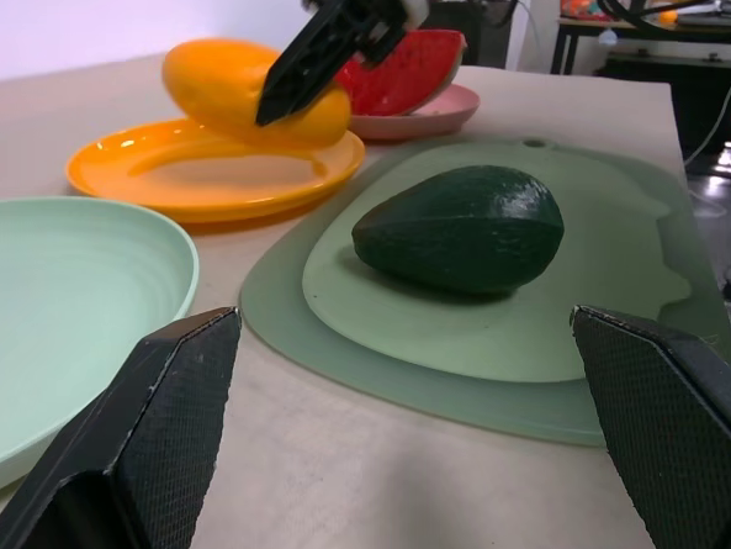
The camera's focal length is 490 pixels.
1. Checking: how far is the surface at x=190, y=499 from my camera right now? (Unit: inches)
2.9
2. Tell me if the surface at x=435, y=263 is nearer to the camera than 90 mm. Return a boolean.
False
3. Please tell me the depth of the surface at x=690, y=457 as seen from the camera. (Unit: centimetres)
6.5
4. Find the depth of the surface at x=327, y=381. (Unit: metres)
0.175
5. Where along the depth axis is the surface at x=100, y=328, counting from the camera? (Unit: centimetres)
19.4
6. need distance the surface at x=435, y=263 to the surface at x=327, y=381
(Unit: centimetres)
6.6
